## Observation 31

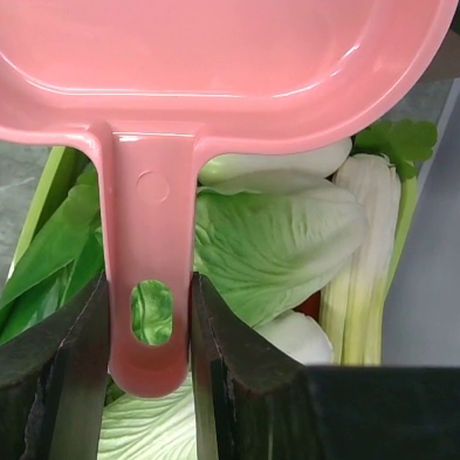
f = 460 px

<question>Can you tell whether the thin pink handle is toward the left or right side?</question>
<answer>left</answer>
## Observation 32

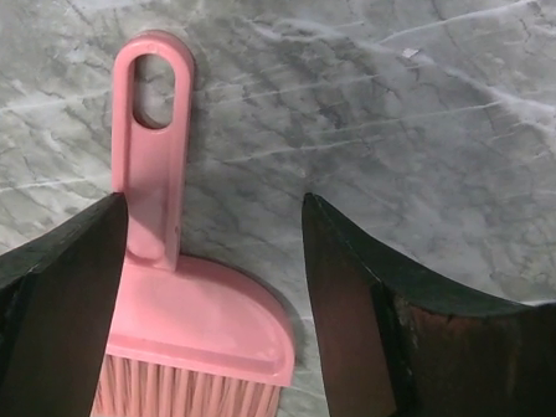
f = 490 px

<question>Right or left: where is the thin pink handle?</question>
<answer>left</answer>
